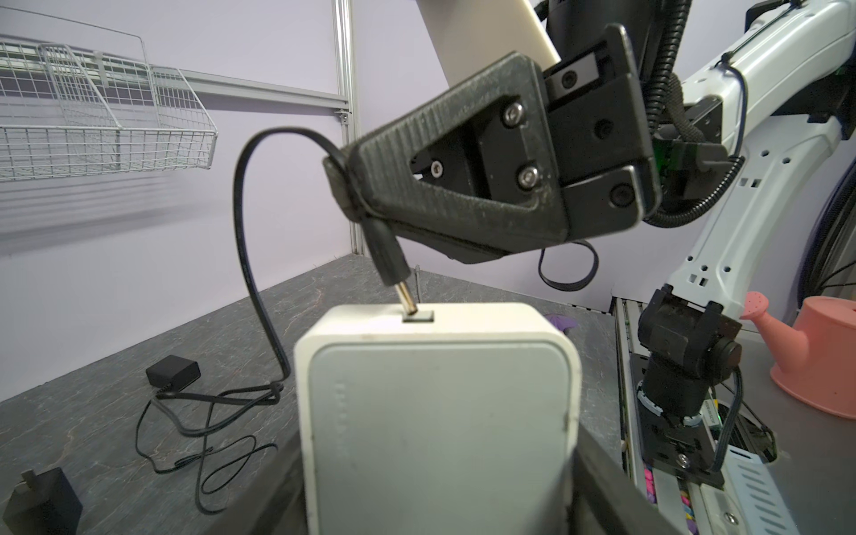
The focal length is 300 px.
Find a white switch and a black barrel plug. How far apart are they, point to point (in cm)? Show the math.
White switch: at (435, 417), depth ≈ 7.1 cm
Black barrel plug: at (387, 250), depth ≈ 7.8 cm
Offset across the image ≈ 3.9 cm
Depth offset = 7.8 − 7.1 = 0.7 cm
Straight-line distance = √(offset across the image² + depth offset²) = √(3.9² + 0.7²) = 4.0 cm
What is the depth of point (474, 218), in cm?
9.3
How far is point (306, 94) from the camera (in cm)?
70.6
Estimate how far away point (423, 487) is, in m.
0.073
